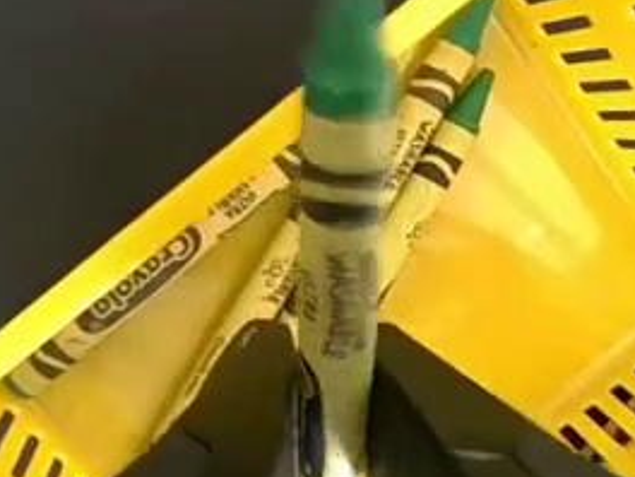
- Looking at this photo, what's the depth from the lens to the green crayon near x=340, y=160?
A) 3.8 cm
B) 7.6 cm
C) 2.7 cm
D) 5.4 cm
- B) 7.6 cm
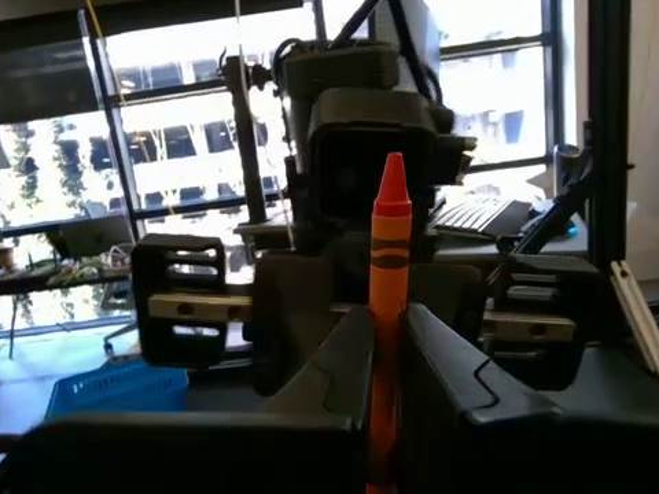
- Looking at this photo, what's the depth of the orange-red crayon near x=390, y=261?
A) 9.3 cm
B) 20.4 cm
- A) 9.3 cm
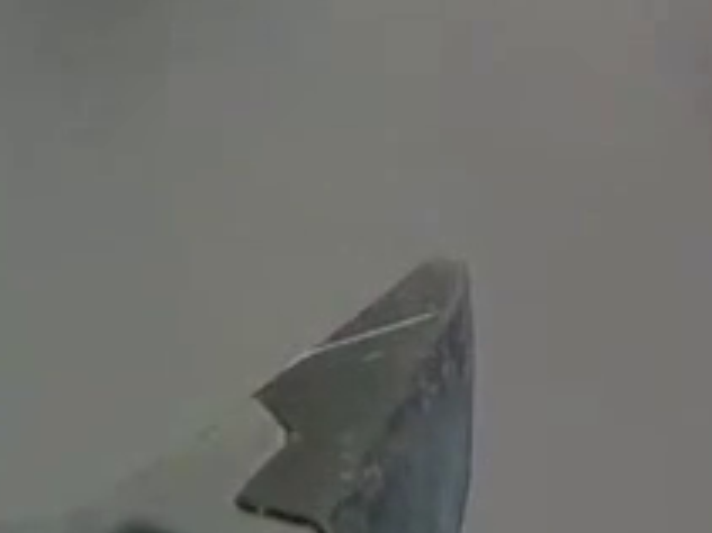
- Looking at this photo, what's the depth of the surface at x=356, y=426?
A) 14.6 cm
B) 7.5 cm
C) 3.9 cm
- B) 7.5 cm
